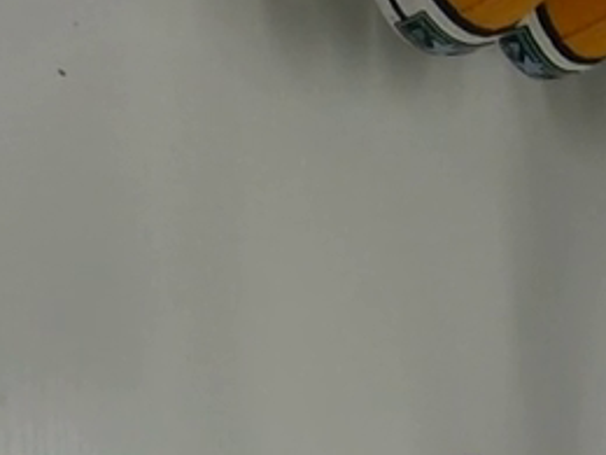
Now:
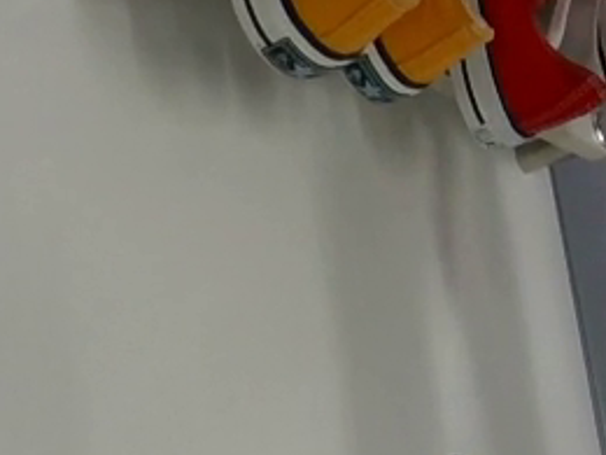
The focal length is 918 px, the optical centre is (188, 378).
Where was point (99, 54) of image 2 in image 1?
[221, 26]
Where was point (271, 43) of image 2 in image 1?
[406, 17]
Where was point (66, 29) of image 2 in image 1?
out of view
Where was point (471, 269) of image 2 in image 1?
out of view
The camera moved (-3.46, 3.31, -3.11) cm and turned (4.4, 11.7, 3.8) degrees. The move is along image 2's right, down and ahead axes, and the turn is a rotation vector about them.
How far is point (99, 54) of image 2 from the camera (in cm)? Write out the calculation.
Match in image 1: (221, 26)
Lens distortion: small
With the camera's turn undone = (221, 26) rotated by (-4.4, -11.7, -3.8) degrees = (13, 105)
Disparity in x = 13 - 99 = -86 px
Pixels from centre = 13 - 188 = -175 px
Depth = (focal length · move right - pixels from centre · move ahead) / disparity = (918 · (-3.46) - (-175) · (-3.11)) / (-86) = (-3176.28 - 544.25) / (-86) = -3720.53 / (-86) = 43.3 cm
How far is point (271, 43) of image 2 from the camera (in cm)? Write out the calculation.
Match in image 1: (406, 17)
Lens distortion: small
With the camera's turn undone = (406, 17) rotated by (-4.4, -11.7, -3.8) degrees = (191, 97)
Disparity in x = 191 - 271 = -80 px
Pixels from centre = 191 - 188 = 3 px
Depth = (focal length · move right - pixels from centre · move ahead) / disparity = (918 · (-3.46) - 3 · (-3.11)) / (-80) = (-3176.28 - (-9.33)) / (-80) = -3166.95 / (-80) = 39.6 cm
